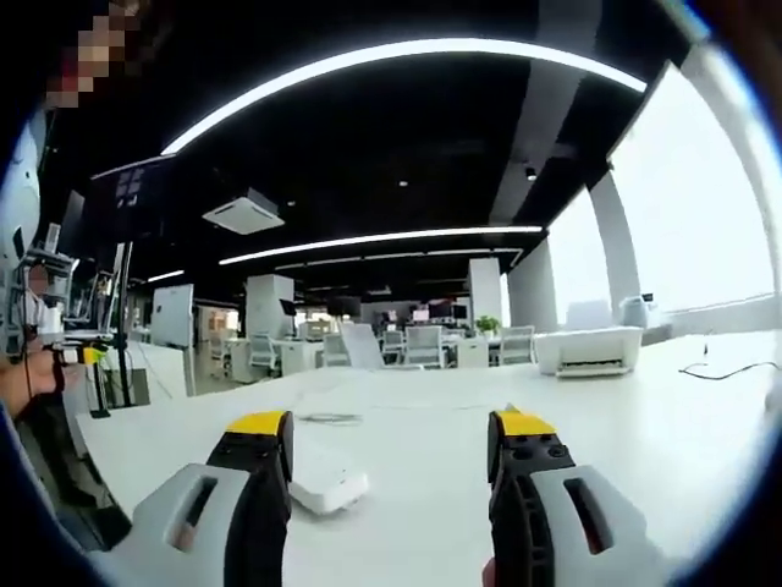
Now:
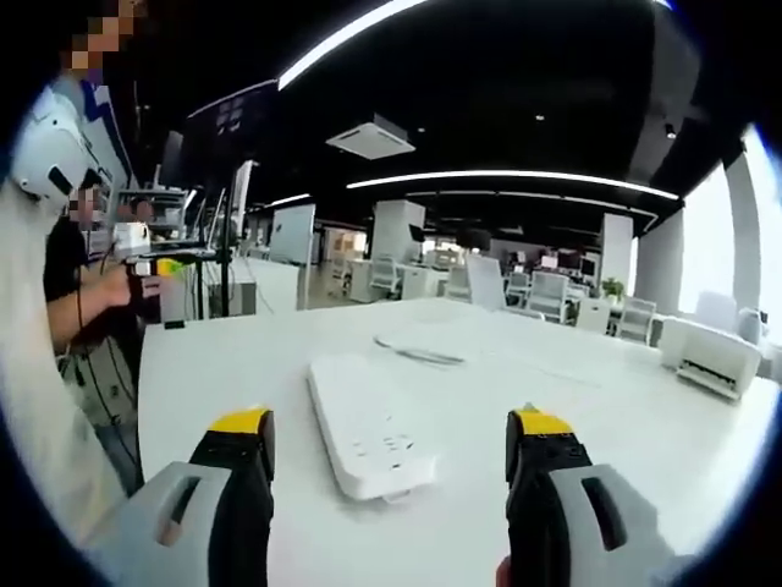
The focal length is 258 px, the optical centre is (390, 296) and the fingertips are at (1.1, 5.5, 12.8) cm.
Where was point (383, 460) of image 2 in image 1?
[331, 480]
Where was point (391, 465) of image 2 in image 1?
[338, 481]
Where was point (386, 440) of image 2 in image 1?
[326, 470]
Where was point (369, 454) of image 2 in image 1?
[319, 478]
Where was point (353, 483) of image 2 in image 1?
[318, 500]
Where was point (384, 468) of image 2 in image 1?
[334, 485]
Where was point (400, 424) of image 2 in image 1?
[330, 461]
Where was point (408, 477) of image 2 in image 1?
[352, 490]
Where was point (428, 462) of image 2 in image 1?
[362, 477]
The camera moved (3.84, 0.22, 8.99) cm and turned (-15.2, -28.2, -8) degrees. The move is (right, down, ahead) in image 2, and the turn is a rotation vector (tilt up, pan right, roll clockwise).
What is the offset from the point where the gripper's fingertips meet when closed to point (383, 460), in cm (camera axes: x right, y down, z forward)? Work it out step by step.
In image 1: (331, 480)
Lens distortion: too large to triangulate
Depth by eye ≈ 15.2 cm
Right of the camera ≈ -0.5 cm
Down from the camera ≈ 11.3 cm
Offset = (right, down, depth) - fingertips = (-0.5, 11.3, 15.2) - (1.1, 5.5, 12.8) = (-1.6, 5.8, 2.4) cm
Would the fingertips close on that exact spot? no
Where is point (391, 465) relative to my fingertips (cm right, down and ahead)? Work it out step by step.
In image 1: (338, 481)
Lens distortion: too large to triangulate
Depth by eye ≈ 14.7 cm
Right of the camera ≈ 0.1 cm
Down from the camera ≈ 11.3 cm
Offset = (right, down, depth) - fingertips = (0.1, 11.3, 14.7) - (1.1, 5.5, 12.8) = (-1.0, 5.8, 1.9) cm
Would the fingertips close on that exact spot? no
